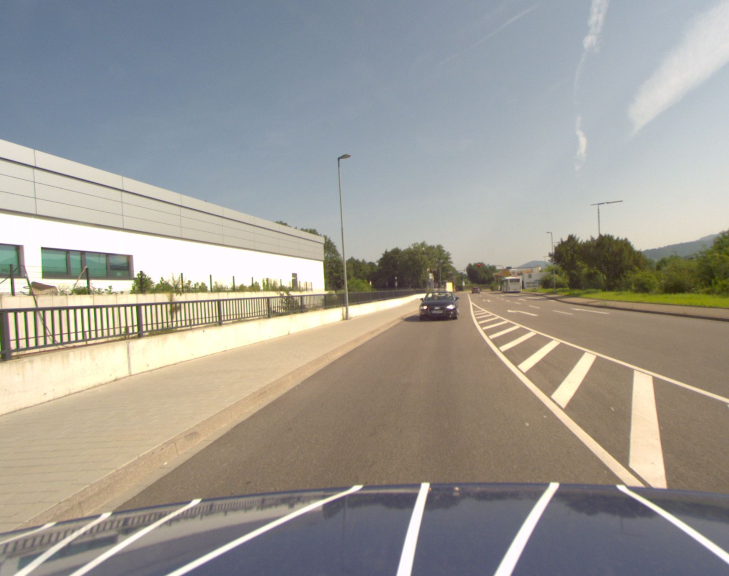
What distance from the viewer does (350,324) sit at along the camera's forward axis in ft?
58.4

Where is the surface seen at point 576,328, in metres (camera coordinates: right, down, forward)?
(7.79, 1.49, 12.90)

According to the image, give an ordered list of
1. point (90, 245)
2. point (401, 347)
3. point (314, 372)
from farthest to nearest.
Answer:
1. point (90, 245)
2. point (401, 347)
3. point (314, 372)

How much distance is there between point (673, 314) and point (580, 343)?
9.08 meters

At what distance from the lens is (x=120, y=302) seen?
18.7 metres

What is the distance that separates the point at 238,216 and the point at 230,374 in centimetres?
2787

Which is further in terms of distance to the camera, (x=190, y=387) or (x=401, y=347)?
(x=401, y=347)

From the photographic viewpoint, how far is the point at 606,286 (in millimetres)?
33434

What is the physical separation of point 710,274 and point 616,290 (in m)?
8.94

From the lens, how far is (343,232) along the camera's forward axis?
19190 mm

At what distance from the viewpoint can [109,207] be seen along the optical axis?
23.4 m

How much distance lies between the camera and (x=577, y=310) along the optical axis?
849 inches

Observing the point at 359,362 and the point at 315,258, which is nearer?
the point at 359,362

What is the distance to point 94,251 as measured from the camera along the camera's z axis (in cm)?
2273

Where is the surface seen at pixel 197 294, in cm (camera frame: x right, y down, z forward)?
(-913, 38, 2337)

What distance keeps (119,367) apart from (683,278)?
28.9m

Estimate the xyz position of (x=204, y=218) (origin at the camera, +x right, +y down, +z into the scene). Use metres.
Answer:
(-11.18, -5.01, 29.91)

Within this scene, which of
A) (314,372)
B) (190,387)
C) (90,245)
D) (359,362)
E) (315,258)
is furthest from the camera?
(315,258)

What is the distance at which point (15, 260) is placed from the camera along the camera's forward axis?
19811 mm

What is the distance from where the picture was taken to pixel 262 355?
10.2m

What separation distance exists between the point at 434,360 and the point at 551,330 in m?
6.58

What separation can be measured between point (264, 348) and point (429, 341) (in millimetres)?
4868

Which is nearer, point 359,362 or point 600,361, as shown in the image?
point 600,361
